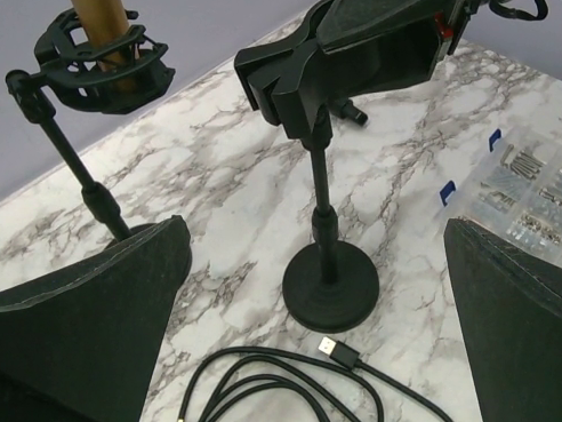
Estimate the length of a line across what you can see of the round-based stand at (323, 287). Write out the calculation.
True size: about 10.8 cm
Edges: (282, 287), (378, 287)
Size in the image = 378 - 282 = 96 px
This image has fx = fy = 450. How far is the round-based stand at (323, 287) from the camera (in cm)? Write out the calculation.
Depth = focal length * true size / size in the image = 450 * 10.8 / 96 = 50.6 cm
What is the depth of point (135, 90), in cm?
34.0
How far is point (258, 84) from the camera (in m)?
0.26
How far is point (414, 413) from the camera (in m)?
0.43
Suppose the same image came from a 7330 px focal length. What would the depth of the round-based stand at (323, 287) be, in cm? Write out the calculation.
Depth = focal length * true size / size in the image = 7330 * 10.8 / 96 = 824.6 cm
